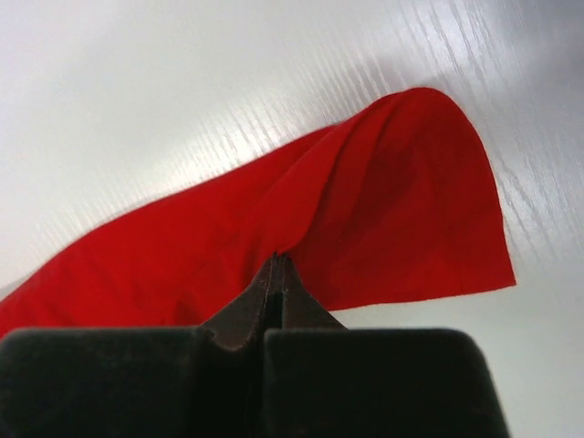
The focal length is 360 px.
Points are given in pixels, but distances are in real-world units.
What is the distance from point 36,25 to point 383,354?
218 millimetres

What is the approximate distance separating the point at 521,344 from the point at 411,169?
9.7 cm

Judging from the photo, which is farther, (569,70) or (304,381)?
(569,70)

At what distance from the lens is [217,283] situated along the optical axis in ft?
0.60

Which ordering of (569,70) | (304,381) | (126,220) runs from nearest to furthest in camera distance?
1. (304,381)
2. (569,70)
3. (126,220)

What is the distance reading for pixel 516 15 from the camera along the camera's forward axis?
0.410 ft

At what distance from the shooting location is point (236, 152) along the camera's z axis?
16.6cm

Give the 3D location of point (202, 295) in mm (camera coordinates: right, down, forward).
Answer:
(-49, 39, 189)

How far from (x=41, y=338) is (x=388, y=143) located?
13.5 centimetres

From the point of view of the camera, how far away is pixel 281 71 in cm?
15.0

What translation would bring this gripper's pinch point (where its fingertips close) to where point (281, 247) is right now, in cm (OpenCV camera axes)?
(0.0, -0.7, 1.5)

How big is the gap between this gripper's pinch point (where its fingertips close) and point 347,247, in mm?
34

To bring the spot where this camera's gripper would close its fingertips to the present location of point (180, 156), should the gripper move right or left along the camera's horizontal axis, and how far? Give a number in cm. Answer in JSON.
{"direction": "left", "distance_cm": 4.9}

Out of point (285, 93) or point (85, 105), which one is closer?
point (285, 93)

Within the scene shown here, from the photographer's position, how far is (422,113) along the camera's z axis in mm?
140

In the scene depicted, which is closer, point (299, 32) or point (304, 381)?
point (304, 381)

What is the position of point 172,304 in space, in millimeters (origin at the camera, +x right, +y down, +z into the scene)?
(-67, 46, 196)

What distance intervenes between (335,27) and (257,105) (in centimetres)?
4.4

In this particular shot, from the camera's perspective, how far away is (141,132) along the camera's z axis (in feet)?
0.57

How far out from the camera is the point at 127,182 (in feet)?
0.61

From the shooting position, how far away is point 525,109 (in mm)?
133

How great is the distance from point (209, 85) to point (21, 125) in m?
0.11

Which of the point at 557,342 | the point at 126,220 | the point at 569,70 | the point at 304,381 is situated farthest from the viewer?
the point at 126,220

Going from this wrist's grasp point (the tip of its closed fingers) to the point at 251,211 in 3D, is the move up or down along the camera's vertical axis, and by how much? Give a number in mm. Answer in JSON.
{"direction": "up", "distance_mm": 24}

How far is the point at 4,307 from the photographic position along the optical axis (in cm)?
22.1

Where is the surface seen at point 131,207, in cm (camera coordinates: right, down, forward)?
(-8.6, -0.7, 18.9)

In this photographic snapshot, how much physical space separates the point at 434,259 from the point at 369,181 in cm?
4.5
